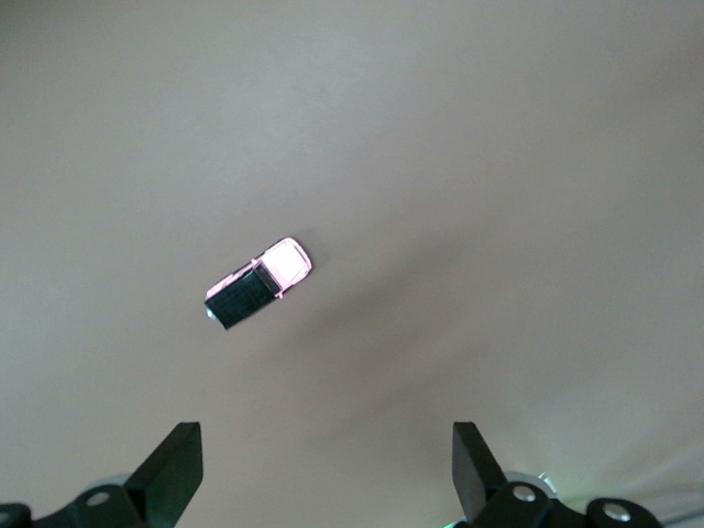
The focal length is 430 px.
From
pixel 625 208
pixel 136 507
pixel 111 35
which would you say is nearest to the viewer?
pixel 136 507

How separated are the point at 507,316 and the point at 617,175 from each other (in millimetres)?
217

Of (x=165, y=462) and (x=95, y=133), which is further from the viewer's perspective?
(x=95, y=133)

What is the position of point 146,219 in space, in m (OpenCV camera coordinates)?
(-0.245, -0.058, 0.498)

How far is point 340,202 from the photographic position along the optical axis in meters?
0.506

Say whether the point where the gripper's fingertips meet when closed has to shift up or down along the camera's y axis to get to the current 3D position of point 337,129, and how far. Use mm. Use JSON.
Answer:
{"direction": "up", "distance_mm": 221}

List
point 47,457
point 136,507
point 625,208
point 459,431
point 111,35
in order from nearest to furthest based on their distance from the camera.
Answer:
point 136,507
point 459,431
point 111,35
point 625,208
point 47,457

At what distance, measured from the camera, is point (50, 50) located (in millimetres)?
450

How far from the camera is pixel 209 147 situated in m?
0.483

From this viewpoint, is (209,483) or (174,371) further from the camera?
(209,483)

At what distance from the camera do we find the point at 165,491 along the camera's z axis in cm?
12.3

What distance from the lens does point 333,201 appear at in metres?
0.505

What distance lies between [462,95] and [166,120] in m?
0.335

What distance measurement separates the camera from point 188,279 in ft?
1.701

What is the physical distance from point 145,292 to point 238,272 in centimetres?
12.1

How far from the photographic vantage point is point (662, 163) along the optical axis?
0.515 m

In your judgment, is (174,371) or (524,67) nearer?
(524,67)

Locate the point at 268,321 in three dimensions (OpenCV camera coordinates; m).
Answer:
(-0.109, 0.067, 0.537)

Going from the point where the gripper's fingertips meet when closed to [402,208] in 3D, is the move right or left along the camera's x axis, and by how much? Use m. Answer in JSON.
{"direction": "right", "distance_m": 0.066}

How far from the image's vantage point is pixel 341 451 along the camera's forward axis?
1.926 ft

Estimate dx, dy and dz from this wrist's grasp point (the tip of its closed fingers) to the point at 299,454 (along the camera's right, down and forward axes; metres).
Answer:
(-0.066, 0.194, 0.421)

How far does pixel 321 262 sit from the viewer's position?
1.714 feet

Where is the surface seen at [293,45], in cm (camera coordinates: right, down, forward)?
(-6.8, -24.3, 46.2)

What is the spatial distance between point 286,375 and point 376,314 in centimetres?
14.3

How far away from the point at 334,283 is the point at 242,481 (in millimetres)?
314

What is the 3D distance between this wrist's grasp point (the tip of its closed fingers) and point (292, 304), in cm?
37.6

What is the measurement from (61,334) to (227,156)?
1.006 ft
